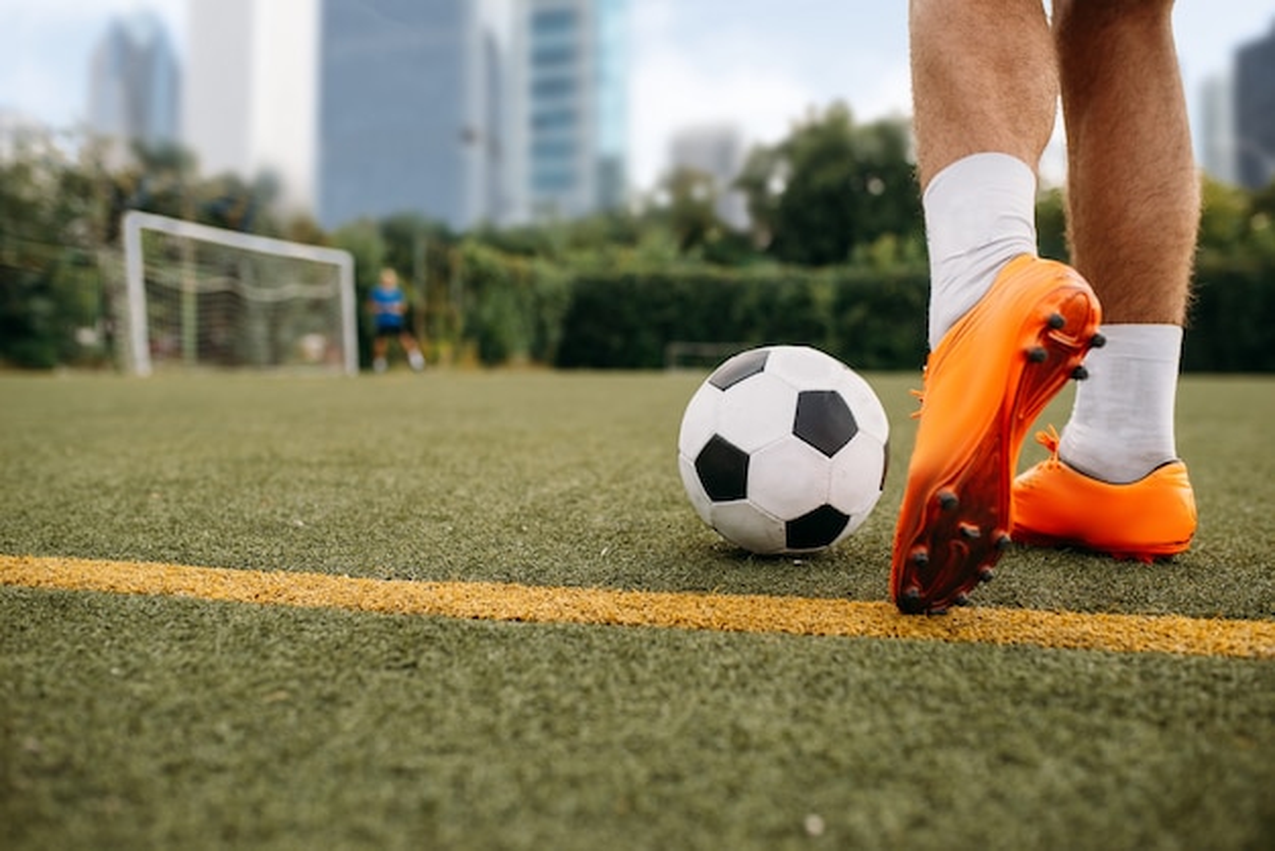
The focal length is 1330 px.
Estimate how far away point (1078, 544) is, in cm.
130.3
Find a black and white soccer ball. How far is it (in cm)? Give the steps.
Pixel: (785, 450)
Edge pixels: (679, 461), (889, 440)
Size in pixels = √((889 - 679)² + (461 - 440)²) = 211 px
Real size ≈ 20.4 cm
Depth = focal length · real size / size in pixels = 1330 · 20.4 / 211 = 128.6 cm
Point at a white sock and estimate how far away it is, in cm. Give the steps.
Pixel: (974, 231)
Edge pixels: (931, 349), (1005, 155)
Size in pixels = √((1005 - 931)² + (349 - 155)²) = 208 px
Real size ≈ 18.7 cm
Depth = focal length · real size / size in pixels = 1330 · 18.7 / 208 = 119.6 cm
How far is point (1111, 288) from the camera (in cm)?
129.9
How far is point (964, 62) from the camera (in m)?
1.201
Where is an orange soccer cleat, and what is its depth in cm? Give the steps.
Pixel: (984, 426)
Edge pixels: (911, 609), (1049, 263)
Size in pixels = √((1049 - 911)² + (609 - 263)²) = 373 px
Real size ≈ 32.5 cm
Depth = focal length · real size / size in pixels = 1330 · 32.5 / 373 = 115.9 cm
